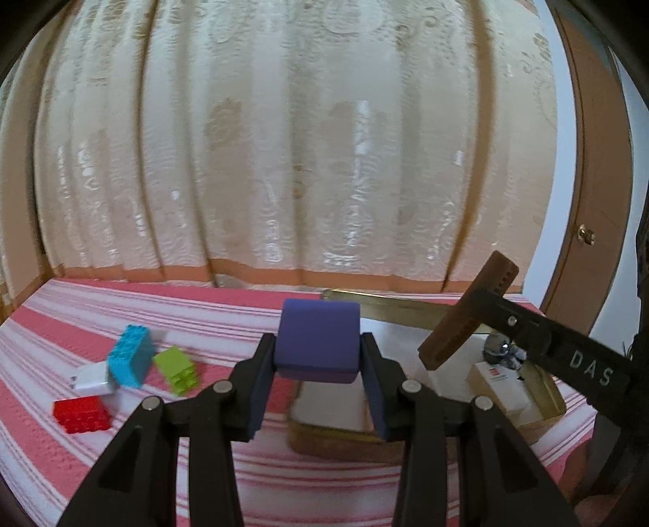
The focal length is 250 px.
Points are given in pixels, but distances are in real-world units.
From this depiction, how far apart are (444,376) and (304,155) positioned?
0.348 metres

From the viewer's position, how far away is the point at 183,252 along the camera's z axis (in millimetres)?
358

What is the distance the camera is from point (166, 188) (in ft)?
0.978

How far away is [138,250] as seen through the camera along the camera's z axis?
0.351 metres

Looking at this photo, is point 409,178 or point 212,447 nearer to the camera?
point 212,447

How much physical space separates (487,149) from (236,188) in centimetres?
40.4

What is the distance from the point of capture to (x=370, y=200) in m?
0.348

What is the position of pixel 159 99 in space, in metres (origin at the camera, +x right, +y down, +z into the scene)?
(-0.223, -0.251, 0.228)

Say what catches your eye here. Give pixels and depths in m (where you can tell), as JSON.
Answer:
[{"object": "purple block", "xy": [319, 339], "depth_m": 0.111}, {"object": "white box", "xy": [503, 387], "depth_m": 0.190}, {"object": "blue brick", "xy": [131, 360], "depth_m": 0.187}, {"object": "green brick", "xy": [179, 369], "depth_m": 0.200}, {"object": "red brick", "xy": [81, 414]}, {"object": "gold tin tray", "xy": [337, 442], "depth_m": 0.151}]

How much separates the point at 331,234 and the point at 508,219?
352 millimetres

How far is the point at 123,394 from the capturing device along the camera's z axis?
0.600ft

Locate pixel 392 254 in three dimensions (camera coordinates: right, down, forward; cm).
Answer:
(12.4, -3.8, 40.1)

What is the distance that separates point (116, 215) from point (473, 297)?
1.613ft

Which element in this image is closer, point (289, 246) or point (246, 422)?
point (246, 422)

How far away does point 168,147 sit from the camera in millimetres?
268

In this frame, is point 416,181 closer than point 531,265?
Yes

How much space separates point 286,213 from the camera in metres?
0.348

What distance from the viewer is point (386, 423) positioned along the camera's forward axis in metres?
0.066
